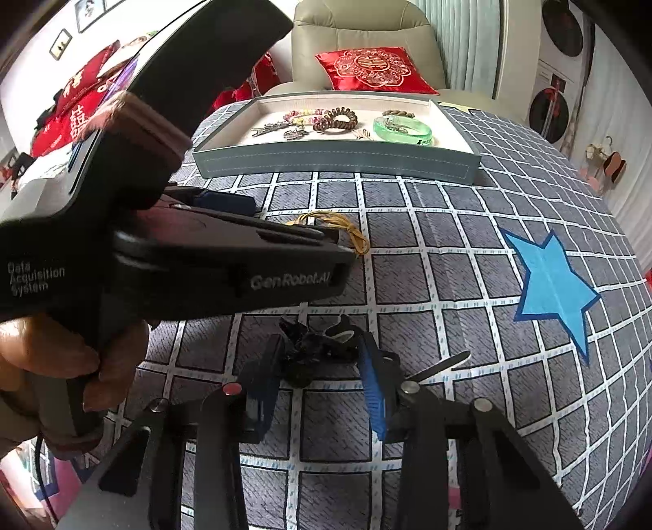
From the lens, point (500, 213) is about eighteen centimetres away.
Point (199, 382) has a depth from the camera of twelve centimetres.
The depth of point (426, 406) is seven centimetres.
The estimated depth of point (391, 454) from the camera is nine centimetres.
Comparing how far point (380, 97) and point (179, 438) are from the camera, the nearer is point (179, 438).
Going straight from point (155, 181) to point (391, 454) covers fourteen centimetres.
The distance of point (500, 213) from point (426, 406) is about twenty centimetres.
Looking through the camera, point (155, 181) is about five centimetres away.
